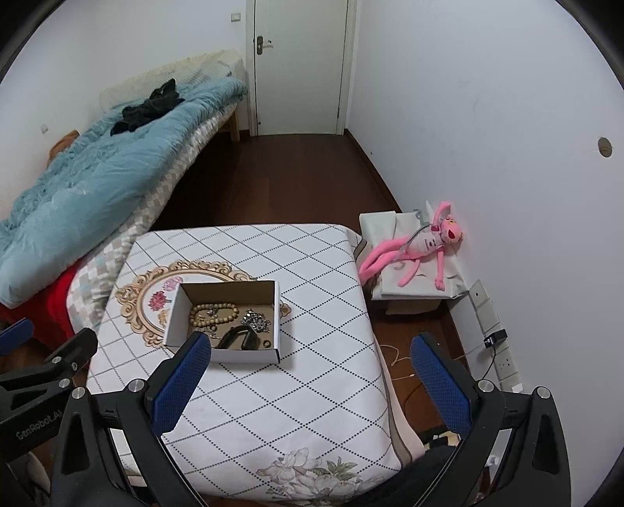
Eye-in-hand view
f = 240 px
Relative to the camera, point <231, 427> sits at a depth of 0.295 m.
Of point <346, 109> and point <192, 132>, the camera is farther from point <346, 109>.
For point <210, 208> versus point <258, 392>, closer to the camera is point <258, 392>.
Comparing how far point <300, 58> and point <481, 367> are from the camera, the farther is point <300, 58>.
